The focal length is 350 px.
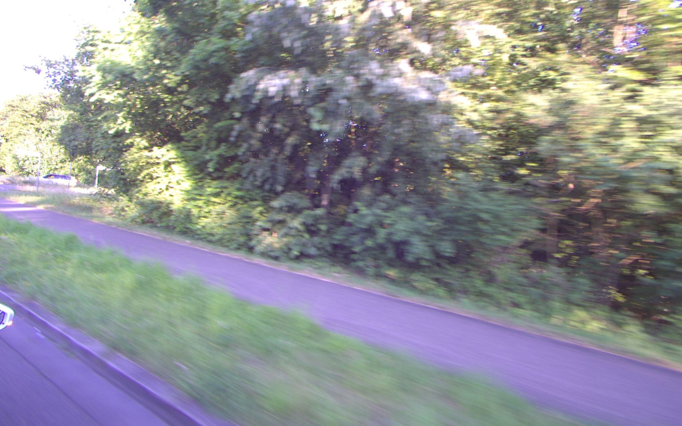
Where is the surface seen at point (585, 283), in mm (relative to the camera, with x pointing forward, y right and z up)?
(5735, 3969, -952)

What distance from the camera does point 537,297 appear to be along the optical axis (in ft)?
20.6

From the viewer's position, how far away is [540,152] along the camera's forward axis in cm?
608

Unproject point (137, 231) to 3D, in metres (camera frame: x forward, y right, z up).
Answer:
(10.85, -6.34, -0.28)

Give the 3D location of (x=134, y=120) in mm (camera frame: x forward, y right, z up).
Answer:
(12150, -7225, 3421)

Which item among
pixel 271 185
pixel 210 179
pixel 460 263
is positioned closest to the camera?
pixel 460 263

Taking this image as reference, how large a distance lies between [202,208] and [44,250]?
505cm

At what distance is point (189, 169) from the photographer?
36.2 feet

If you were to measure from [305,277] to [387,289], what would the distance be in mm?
1680

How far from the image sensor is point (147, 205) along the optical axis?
1244cm

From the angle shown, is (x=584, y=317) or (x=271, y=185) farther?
(x=271, y=185)

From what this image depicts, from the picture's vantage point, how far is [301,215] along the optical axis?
8.96m

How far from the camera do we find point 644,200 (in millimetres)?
5437

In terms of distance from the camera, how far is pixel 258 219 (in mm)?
9962

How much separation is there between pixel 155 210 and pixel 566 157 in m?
12.3

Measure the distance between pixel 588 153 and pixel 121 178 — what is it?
15019mm

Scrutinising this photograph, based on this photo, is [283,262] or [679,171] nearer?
[679,171]

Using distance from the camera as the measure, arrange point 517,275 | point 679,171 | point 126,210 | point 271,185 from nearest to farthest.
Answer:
point 679,171, point 517,275, point 271,185, point 126,210

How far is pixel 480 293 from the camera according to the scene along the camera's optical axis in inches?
267

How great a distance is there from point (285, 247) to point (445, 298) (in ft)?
13.5

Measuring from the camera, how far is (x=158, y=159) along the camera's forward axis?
527 inches

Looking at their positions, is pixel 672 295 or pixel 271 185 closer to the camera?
pixel 672 295

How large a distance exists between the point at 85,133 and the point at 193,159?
8.52 metres
